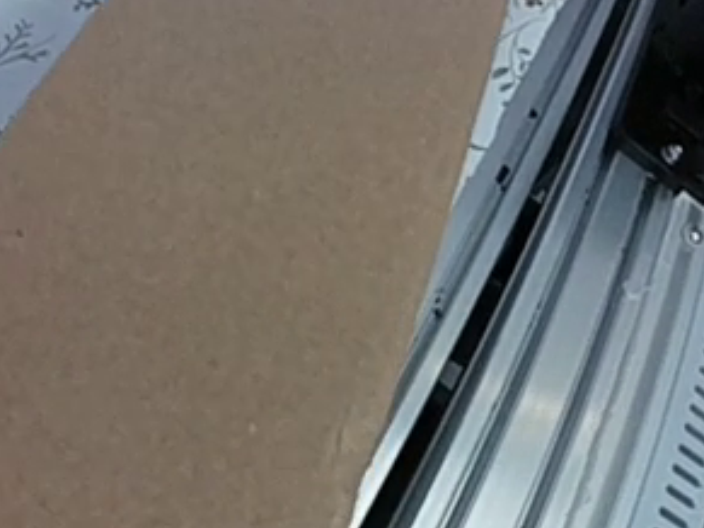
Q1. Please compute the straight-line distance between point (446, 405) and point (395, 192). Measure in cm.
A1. 22.8 cm

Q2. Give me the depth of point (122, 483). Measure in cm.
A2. 8.4 cm

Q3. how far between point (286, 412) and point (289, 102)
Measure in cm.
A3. 4.5 cm

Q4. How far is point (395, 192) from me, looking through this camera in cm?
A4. 11.0 cm

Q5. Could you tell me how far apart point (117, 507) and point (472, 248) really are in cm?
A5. 28.9 cm

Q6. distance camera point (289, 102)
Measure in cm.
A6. 11.4 cm

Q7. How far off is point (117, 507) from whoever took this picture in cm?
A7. 8.2 cm

